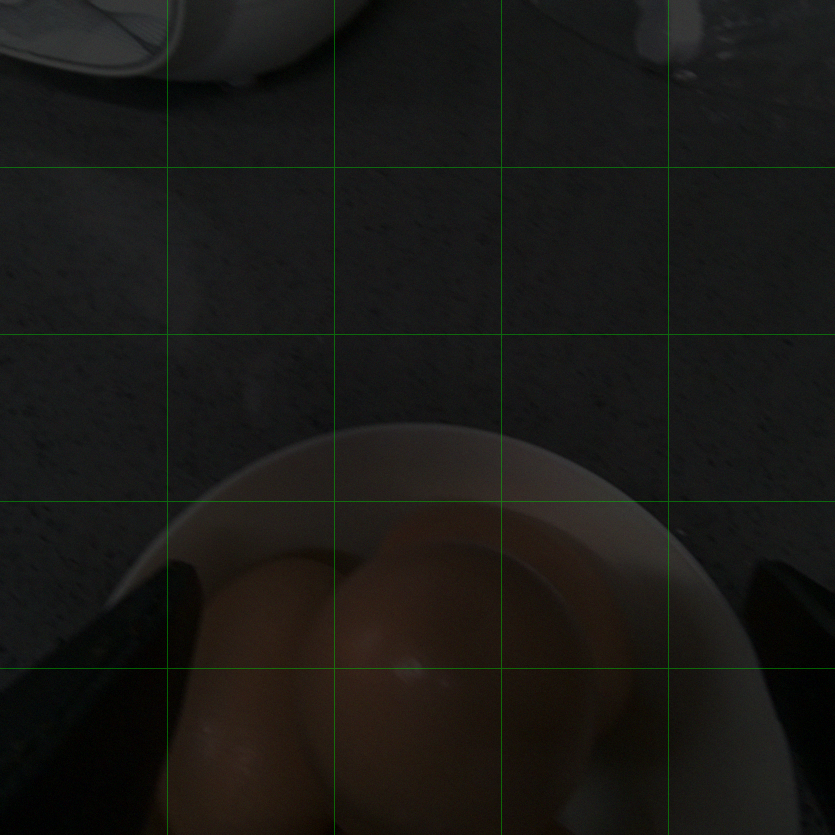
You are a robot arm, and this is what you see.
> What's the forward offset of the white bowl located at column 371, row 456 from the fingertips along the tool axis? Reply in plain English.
Depth-wise, along the approach, the white bowl located at column 371, row 456 lies in front of the fingers by 4.5 cm.
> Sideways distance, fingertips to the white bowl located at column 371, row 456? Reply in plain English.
I need to move sideways to line up with the white bowl located at column 371, row 456, and the move is 1.5 cm left.
